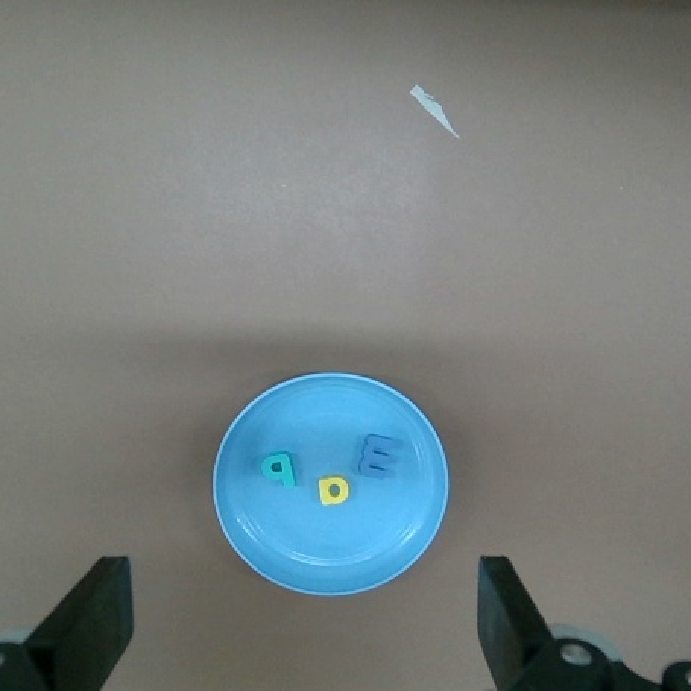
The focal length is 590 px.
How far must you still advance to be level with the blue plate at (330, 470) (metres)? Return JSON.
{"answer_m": 0.343}

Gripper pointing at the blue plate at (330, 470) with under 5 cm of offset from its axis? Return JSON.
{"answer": false}

